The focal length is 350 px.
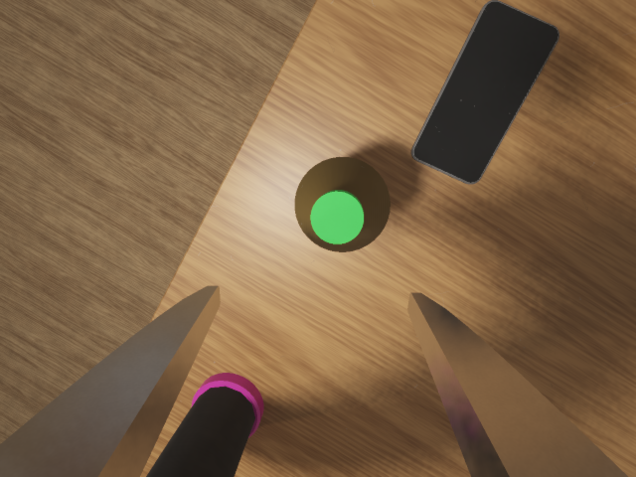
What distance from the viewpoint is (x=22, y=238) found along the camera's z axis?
1.520 metres

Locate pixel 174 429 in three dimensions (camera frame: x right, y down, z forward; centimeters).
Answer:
(-19.6, 26.1, 47.6)

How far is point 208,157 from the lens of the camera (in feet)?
4.441

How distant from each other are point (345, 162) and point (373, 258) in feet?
0.584

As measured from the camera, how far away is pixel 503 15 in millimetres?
324

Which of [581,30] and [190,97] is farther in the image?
[190,97]

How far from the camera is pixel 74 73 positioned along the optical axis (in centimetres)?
134.3

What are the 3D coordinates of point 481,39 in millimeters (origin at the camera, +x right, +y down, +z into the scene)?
(155, -188, 330)

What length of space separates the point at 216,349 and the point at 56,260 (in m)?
1.486

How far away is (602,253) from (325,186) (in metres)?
0.331

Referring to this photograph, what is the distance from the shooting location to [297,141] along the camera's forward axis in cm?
37.7

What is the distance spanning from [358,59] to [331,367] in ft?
1.146

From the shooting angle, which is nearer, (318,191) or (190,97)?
(318,191)

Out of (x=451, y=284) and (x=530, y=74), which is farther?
(x=451, y=284)

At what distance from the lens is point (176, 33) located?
4.167 feet

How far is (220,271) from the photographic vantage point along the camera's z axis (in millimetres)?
419

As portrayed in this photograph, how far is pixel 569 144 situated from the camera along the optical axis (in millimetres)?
348
